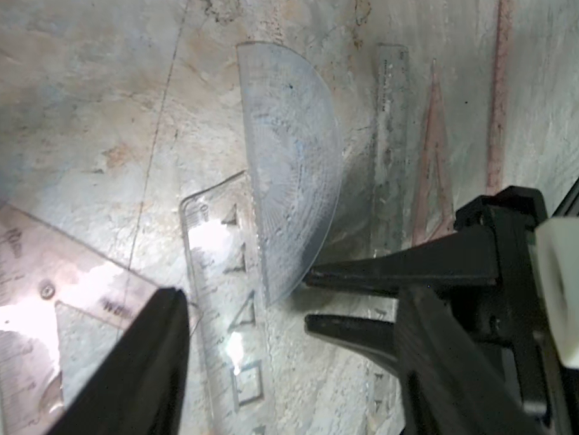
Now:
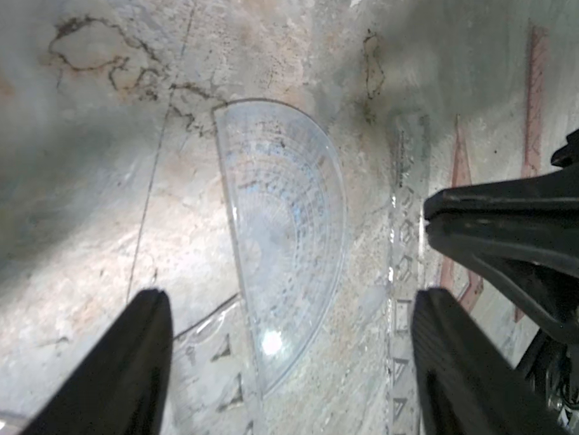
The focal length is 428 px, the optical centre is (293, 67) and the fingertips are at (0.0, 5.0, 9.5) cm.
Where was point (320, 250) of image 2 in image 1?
[313, 151]
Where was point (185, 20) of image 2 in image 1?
out of view
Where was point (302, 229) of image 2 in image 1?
[299, 128]
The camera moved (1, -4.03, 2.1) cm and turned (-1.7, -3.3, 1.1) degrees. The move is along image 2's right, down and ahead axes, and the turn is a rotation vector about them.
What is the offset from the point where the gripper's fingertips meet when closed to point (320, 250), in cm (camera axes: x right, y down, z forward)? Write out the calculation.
Match in image 1: (313, 151)
Lens distortion: small
Corrected for the turn = (313, 151) rotated by (1.7, 3.3, -1.1) degrees = (339, 138)
Disparity in y = 138 - 250 = -112 px
Pixels from centre = 138 - 67 = 71 px
Depth = (focal length * move down - pixels from centre * move ahead) / disparity = (428 * (-4.03) - 71 * 2.1) / (-112) = (-1724.84 - 149.1) / (-112) = -1873.94 / (-112) = 16.7 cm
Right of the camera ≈ 1.1 cm
Down from the camera ≈ 6.7 cm
Offset = (right, down, depth) - fingertips = (1.1, 6.7, 16.7) - (0.0, 5.0, 9.5) = (1.1, 1.7, 7.2) cm
Would the fingertips close on that exact spot? no
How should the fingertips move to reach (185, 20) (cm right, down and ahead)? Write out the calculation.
Match in image 1: out of view, so can't triangulate
Depth ≈ 12.9 cm
Right of the camera = (x - centre x) * depth / focal length = (185 - 293) * 12.9 / 428 = -3.3 cm
Down from the camera = (y - centre y) * depth / focal length = (20 - 67) * 12.9 / 428 = -1.4 cm
Offset = (right, down, depth) - fingertips = (-3.3, -1.4, 12.9) - (0.0, 5.0, 9.5) = (-3.3, -6.4, 3.4) cm
Would the fingertips close on that exact spot? no
